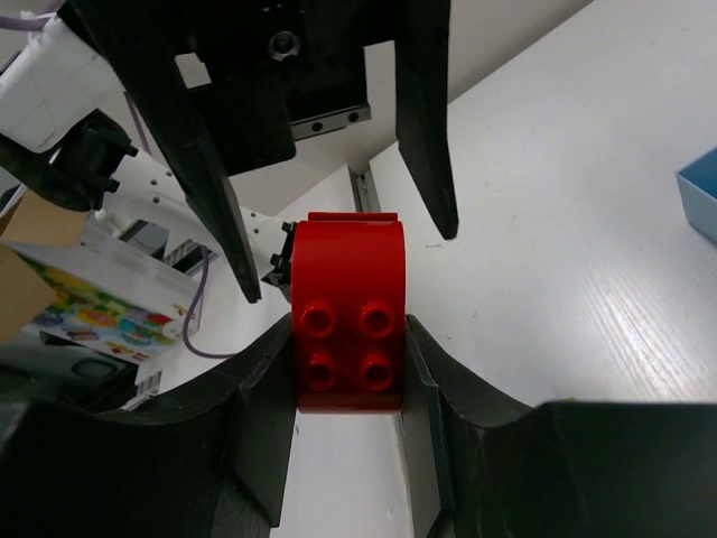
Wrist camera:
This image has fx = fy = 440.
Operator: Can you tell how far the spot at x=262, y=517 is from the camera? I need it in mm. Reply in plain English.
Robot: The distance from the camera to the spot at x=262, y=517 is 91 mm.
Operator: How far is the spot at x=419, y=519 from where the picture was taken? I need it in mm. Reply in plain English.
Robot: From the look of it, the spot at x=419, y=519 is 90 mm from the camera.
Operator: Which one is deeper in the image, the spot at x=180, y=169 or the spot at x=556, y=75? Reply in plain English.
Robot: Of the spot at x=556, y=75 and the spot at x=180, y=169, the one sitting further away is the spot at x=556, y=75.
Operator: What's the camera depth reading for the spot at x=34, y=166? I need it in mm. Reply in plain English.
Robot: Seen from the camera, the spot at x=34, y=166 lies at a depth of 401 mm.
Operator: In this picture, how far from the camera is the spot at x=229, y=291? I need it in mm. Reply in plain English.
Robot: From the lens, the spot at x=229, y=291 is about 869 mm away.
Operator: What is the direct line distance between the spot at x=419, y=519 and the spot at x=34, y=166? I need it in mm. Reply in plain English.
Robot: The spot at x=34, y=166 lies at a distance from the spot at x=419, y=519 of about 468 mm.
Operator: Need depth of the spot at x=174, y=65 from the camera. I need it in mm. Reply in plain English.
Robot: From the viewpoint of this photo, the spot at x=174, y=65 is 159 mm away.
